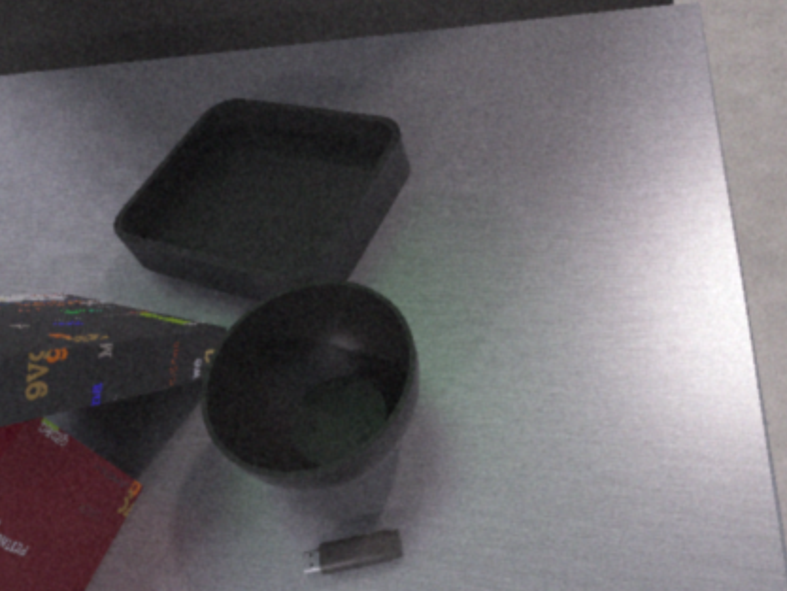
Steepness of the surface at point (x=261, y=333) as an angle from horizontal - 81°
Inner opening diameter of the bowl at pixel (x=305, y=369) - 82 mm
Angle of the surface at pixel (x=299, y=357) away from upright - 36°
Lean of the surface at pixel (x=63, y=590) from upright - 0°
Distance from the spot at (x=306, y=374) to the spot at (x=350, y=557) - 85 mm
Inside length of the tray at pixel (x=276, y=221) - 131 mm
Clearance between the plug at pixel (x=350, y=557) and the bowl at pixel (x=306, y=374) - 20 mm
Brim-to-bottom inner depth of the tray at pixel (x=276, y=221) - 22 mm
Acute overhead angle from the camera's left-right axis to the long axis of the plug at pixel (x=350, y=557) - 8°
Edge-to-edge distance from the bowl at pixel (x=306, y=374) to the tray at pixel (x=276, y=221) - 24 mm
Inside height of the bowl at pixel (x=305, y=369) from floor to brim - 44 mm
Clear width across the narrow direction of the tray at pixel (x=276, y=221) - 113 mm
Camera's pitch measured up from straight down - 39°
